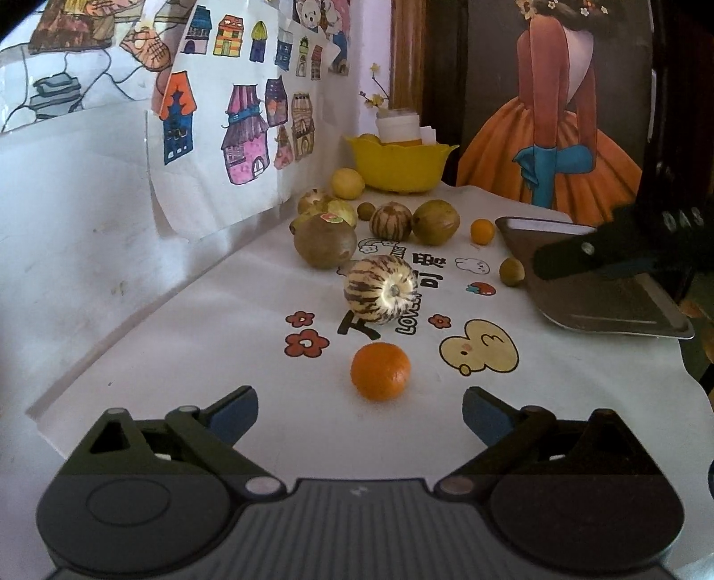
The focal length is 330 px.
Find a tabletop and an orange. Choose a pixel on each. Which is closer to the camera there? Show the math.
Tabletop: at (178, 357), depth ≈ 20.2 cm
Orange: at (379, 370), depth ≈ 17.6 cm
Depths: 17.6 < 20.2
Closer: orange
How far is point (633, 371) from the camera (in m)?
0.205
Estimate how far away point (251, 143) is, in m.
0.322
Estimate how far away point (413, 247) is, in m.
0.386
